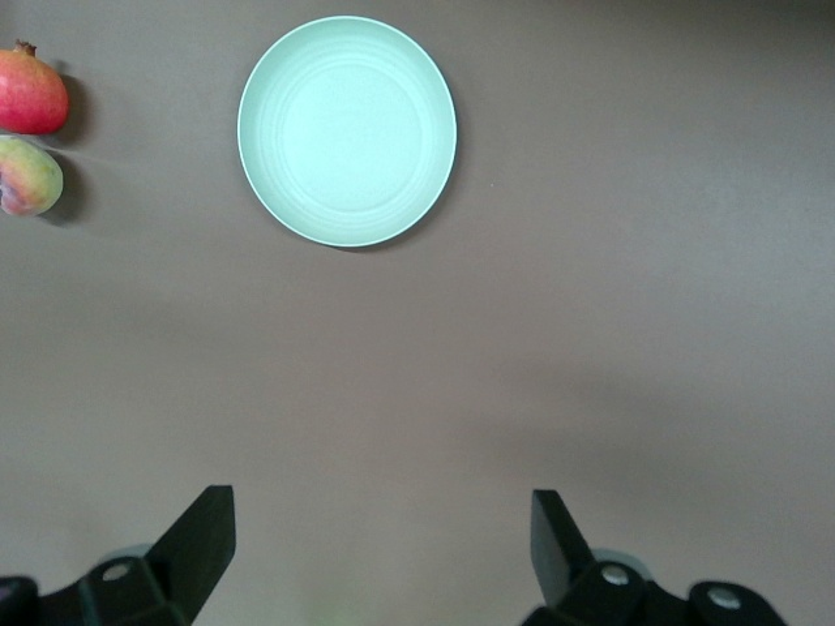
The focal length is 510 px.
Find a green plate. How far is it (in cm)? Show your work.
Pixel: (349, 128)
Opposite edges: (236, 131), (457, 131)
Apparent size = 457 - 236 = 221 px
Real size ≈ 23.0 cm
Distance = focal length × real size / apparent size = 510 × 23.0 / 221 = 53.1 cm
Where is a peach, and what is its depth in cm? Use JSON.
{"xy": [26, 176], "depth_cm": 51.0}
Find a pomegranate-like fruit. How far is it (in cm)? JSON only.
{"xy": [29, 91], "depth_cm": 49.4}
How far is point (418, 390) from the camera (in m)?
0.58
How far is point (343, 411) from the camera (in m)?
0.60
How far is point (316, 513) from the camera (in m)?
0.62
